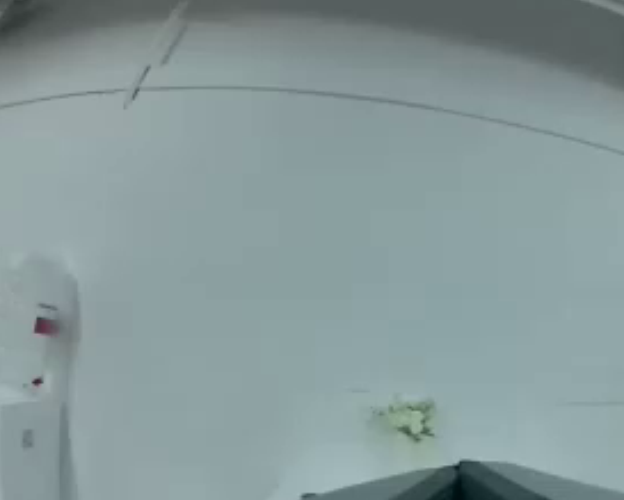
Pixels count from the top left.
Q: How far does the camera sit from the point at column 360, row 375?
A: 1067 millimetres
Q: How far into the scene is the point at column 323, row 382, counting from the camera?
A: 1087 millimetres
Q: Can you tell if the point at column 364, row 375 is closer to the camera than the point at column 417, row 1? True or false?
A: true
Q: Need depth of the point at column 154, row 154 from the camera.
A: 1555 millimetres
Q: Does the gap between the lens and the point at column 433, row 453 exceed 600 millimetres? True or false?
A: true
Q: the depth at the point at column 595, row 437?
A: 791 millimetres
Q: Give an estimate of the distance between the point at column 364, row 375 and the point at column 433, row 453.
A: 334 millimetres
